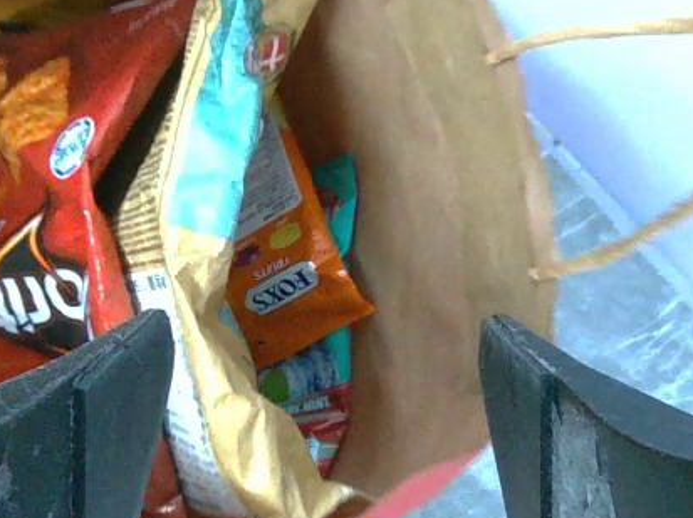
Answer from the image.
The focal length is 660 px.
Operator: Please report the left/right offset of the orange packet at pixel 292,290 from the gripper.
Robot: 2.5 centimeters left.
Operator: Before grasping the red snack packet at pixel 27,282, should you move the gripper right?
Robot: No.
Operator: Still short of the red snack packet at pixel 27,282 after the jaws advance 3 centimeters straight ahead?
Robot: Yes.
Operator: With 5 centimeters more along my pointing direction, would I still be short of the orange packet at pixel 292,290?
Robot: Yes.
